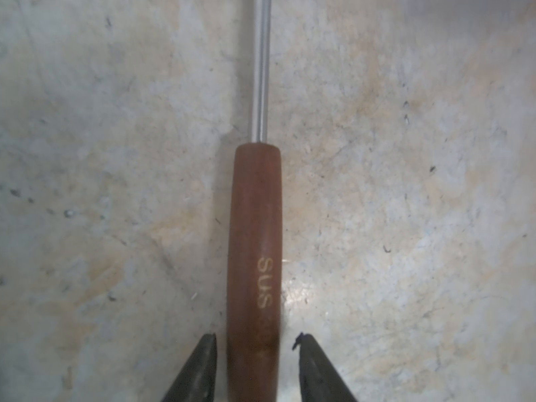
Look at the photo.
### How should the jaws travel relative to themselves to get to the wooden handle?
Right 2 mm / up 51 mm / forward 11 mm

